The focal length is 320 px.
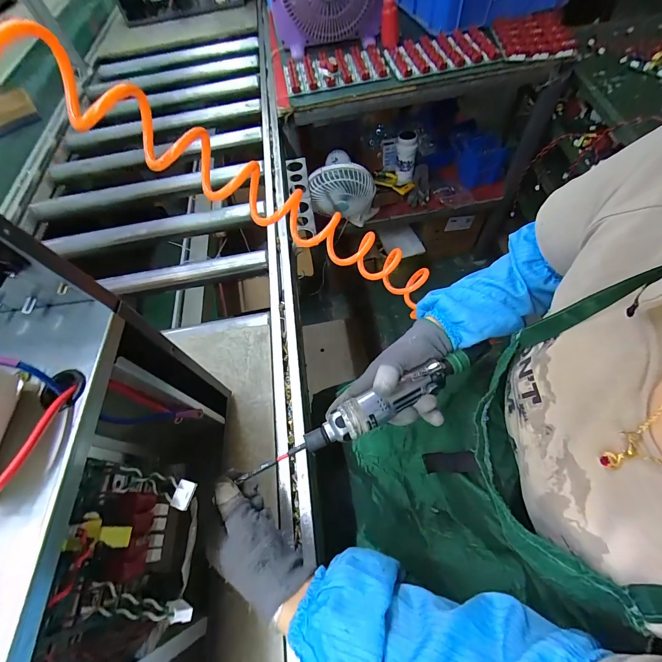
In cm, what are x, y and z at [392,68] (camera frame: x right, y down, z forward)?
(15.6, -66.6, 80.5)

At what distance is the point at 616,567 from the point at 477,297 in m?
0.268

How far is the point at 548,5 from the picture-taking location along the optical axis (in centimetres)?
84.4

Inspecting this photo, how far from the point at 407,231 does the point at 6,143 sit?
1.257 m

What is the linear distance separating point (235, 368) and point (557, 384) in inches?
16.04

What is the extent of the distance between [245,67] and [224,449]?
119.9cm

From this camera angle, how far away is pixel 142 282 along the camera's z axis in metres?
0.615

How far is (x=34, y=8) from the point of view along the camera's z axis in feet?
3.018

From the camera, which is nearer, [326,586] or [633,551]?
[633,551]

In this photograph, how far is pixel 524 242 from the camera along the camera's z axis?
1.203 ft

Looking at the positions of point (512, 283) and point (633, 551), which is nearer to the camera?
point (633, 551)

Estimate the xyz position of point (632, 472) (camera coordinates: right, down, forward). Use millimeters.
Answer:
(174, 82, 183)

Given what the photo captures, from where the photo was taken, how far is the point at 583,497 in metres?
0.206

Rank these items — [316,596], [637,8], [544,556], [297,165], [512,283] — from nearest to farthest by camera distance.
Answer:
1. [544,556]
2. [316,596]
3. [512,283]
4. [297,165]
5. [637,8]

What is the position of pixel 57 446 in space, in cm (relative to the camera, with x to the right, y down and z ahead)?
(-18.4, 7.8, 21.3)

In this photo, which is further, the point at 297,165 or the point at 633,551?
the point at 297,165

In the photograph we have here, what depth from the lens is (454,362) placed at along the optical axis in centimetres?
38.4

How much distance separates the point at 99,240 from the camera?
0.693 meters

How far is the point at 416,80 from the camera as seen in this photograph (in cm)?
76.7

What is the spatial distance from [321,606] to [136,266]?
0.869 m

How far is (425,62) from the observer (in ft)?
2.594

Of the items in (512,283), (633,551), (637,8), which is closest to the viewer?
(633,551)

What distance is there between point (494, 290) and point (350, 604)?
349mm
